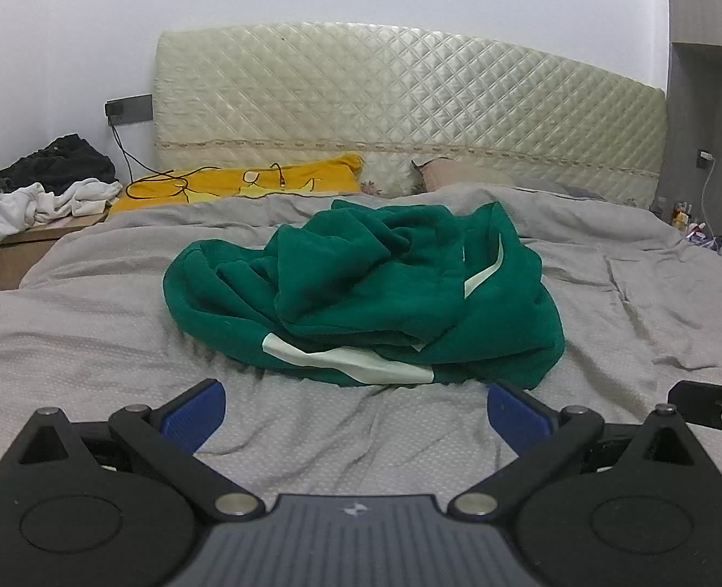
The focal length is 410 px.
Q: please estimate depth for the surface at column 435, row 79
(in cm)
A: approx. 110 centimetres
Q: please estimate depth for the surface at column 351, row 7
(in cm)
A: approx. 104 centimetres
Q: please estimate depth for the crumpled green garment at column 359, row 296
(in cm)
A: approx. 46 centimetres
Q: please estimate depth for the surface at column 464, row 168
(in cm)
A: approx. 115 centimetres
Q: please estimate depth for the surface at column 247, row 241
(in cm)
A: approx. 78 centimetres
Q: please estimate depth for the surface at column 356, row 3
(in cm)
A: approx. 104 centimetres
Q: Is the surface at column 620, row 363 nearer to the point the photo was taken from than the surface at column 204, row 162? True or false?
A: true
